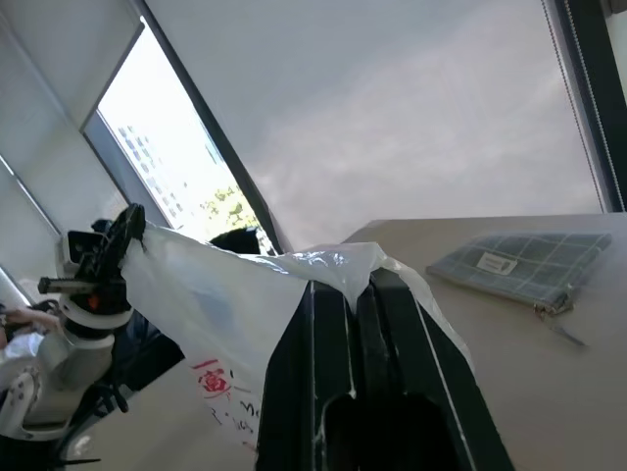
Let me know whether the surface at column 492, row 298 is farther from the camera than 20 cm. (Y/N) Y
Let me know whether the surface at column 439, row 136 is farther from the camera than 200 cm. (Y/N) N
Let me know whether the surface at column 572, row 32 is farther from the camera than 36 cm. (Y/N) Y
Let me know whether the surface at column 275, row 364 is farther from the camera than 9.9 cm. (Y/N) N
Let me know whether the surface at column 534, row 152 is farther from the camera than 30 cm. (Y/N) Y
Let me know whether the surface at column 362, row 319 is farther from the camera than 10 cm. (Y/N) N
